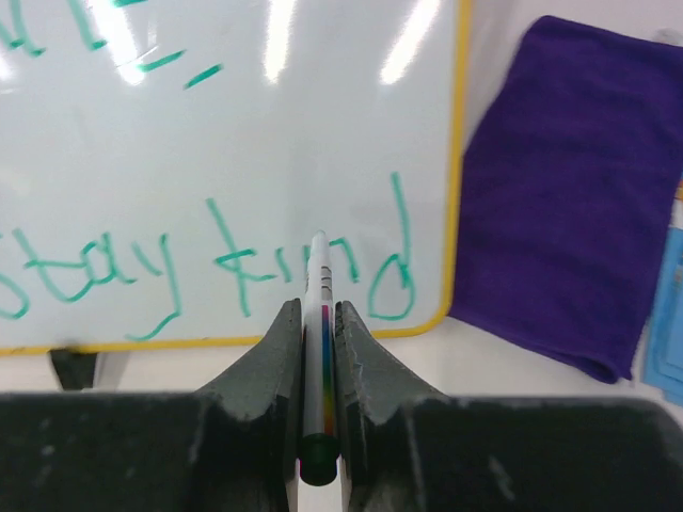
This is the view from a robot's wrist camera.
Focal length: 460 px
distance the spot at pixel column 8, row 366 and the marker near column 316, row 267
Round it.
29 cm
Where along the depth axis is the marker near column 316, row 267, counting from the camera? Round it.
17 cm
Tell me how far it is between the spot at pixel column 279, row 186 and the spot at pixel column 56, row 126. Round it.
12 cm
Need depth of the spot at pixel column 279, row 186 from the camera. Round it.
25 cm
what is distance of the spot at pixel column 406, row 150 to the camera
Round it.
24 cm
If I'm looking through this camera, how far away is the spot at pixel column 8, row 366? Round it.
32 cm
